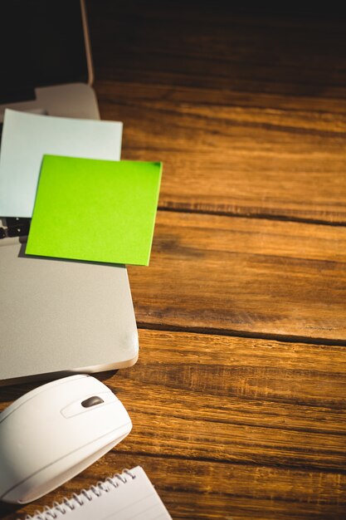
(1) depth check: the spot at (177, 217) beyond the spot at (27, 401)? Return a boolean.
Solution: true
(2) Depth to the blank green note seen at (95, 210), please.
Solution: 0.490 m
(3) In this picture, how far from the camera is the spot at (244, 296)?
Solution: 0.482 m
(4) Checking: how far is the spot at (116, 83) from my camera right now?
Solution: 0.557 m
